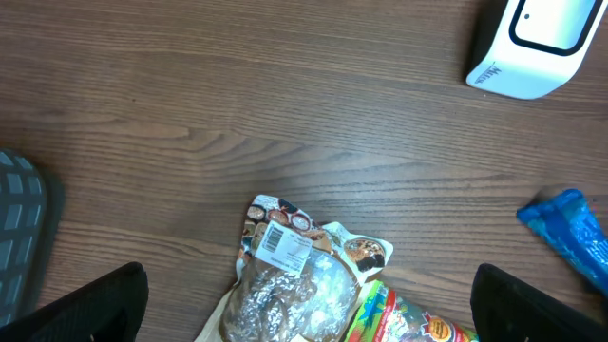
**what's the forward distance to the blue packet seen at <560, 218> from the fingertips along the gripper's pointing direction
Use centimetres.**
19.9 centimetres

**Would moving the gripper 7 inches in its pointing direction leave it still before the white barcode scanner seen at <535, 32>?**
Yes

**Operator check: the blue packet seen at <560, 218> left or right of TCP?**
Right

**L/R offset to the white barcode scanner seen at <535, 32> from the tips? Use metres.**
Right by 0.223 metres

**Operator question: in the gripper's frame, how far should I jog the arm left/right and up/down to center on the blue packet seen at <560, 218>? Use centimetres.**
Right by 27.2 centimetres and down by 11.5 centimetres

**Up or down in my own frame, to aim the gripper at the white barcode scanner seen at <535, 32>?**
Up

